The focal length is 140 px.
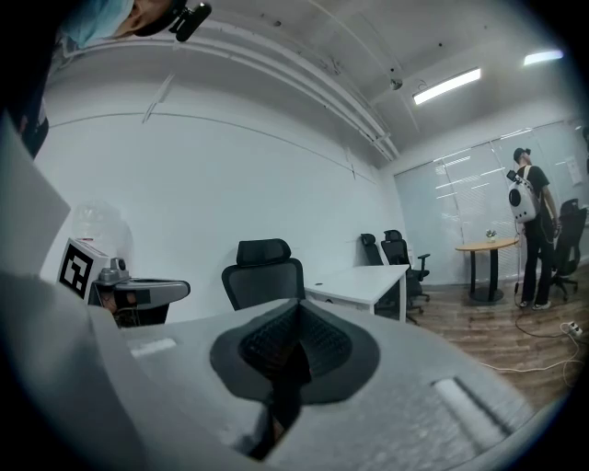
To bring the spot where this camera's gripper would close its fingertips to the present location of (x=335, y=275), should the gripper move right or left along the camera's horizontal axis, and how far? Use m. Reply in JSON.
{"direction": "right", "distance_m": 0.383}

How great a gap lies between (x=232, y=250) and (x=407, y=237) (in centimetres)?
319.9

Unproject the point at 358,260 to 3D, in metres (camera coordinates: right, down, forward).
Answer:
(0.794, 0.369, 1.691)

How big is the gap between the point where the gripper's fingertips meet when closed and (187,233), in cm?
88.9

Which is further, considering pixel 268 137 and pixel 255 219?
pixel 268 137

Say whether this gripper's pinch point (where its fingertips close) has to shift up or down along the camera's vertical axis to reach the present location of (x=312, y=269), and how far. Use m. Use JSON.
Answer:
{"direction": "down", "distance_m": 0.286}

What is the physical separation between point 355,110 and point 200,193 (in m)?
2.210

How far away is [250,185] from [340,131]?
86.02 inches

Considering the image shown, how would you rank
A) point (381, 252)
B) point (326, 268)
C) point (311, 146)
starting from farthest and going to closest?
point (381, 252) > point (311, 146) > point (326, 268)

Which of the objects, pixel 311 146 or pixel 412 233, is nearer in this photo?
pixel 311 146

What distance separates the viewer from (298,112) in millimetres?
1533

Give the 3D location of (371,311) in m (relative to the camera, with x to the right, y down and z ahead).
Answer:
(0.409, 0.435, 0.651)

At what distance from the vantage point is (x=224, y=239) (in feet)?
2.751

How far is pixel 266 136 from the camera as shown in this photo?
116.1 centimetres

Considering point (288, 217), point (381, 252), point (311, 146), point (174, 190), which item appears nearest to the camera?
point (174, 190)

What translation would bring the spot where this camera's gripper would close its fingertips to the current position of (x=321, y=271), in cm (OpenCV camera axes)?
(24.3, 32.4, 117.9)

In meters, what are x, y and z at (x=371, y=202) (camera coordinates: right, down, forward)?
(1.293, -0.511, 2.225)

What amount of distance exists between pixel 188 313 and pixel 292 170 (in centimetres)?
138.5

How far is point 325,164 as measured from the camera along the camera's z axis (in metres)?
1.616

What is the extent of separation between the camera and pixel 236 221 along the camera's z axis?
908 mm

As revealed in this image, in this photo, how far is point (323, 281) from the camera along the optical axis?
1165mm

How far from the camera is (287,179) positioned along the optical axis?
1.222m

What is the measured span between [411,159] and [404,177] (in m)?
0.427

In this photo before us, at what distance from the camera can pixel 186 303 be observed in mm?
636

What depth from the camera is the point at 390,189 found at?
270.1 cm

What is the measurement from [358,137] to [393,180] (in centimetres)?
124.0

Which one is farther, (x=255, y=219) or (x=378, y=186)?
(x=378, y=186)
